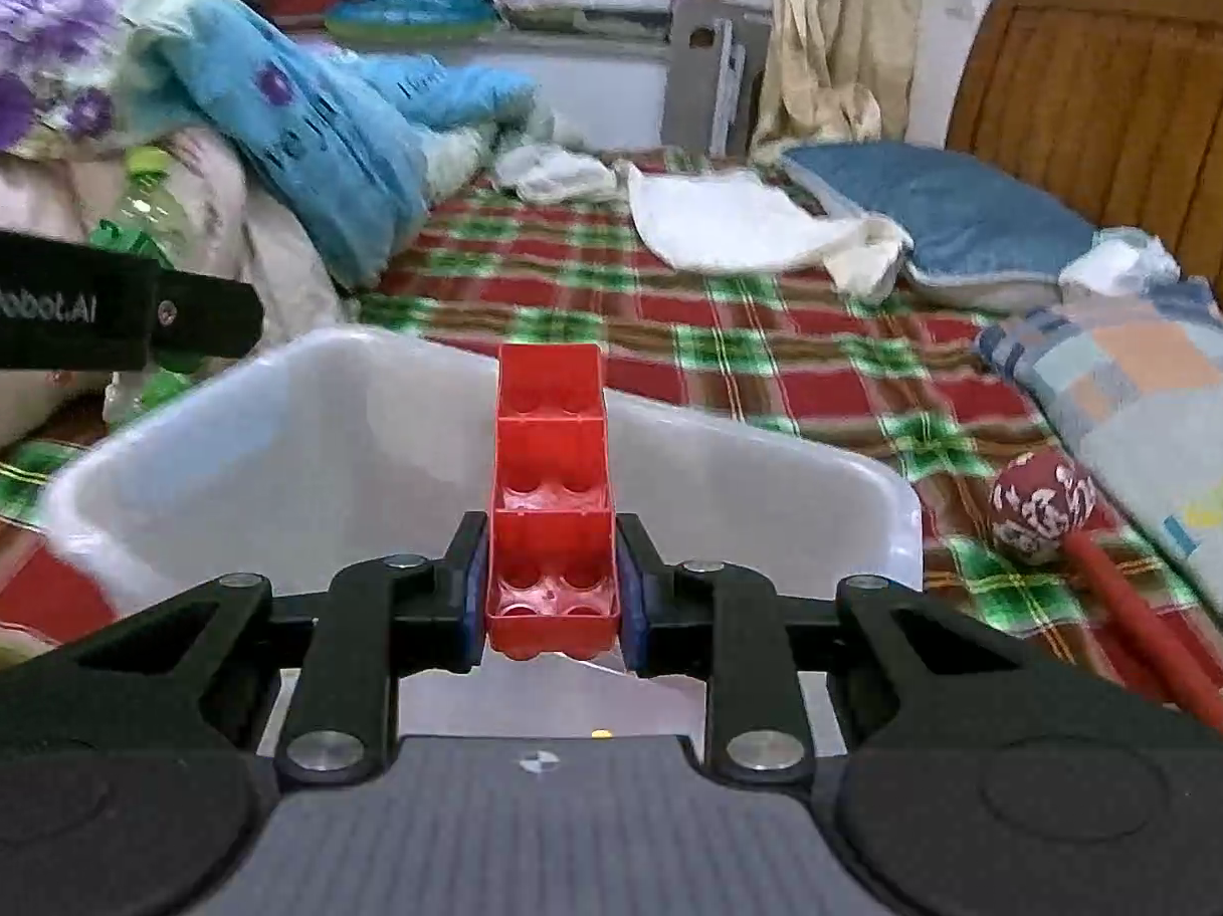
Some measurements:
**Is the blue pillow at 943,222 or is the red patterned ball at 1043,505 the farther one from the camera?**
the blue pillow

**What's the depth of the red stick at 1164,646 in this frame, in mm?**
294 mm

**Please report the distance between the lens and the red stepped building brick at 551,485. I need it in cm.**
13.6 cm

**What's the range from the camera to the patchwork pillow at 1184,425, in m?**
0.441 m

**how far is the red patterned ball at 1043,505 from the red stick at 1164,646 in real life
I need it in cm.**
12.3 cm

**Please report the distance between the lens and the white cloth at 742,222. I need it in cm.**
96.4 cm

